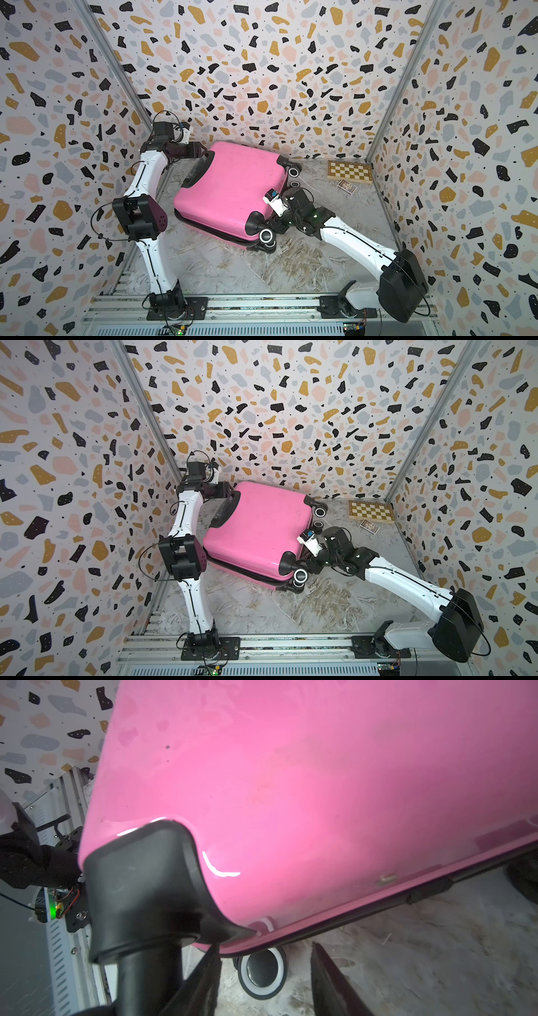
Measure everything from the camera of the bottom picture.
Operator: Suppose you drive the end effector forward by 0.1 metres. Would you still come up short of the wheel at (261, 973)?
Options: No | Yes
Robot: No
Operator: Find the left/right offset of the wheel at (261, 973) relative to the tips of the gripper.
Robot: Left 0.005 metres.
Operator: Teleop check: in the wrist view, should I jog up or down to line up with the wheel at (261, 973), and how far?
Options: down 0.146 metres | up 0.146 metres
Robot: down 0.146 metres
